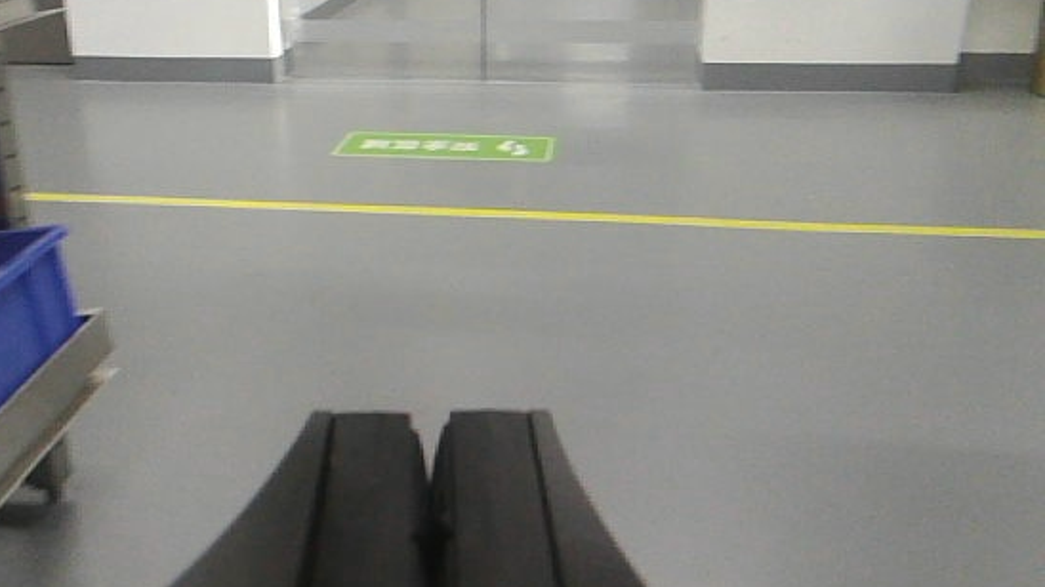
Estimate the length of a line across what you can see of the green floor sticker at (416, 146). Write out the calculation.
Real size: about 72.4 cm
Endpoints: (338, 144), (554, 150)
Size in pixels = sqrt((554 - 338)^2 + (150 - 144)^2) = 216 px
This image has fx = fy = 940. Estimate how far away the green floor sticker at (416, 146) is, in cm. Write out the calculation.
Depth = focal length * real size / size in pixels = 940 * 72.4 / 216 = 315.1 cm
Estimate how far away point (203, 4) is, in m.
3.912
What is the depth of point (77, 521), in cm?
148.2
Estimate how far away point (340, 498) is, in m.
0.104
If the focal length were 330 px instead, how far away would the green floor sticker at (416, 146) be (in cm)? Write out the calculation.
Depth = focal length * real size / size in pixels = 330 * 72.4 / 216 = 110.6 cm
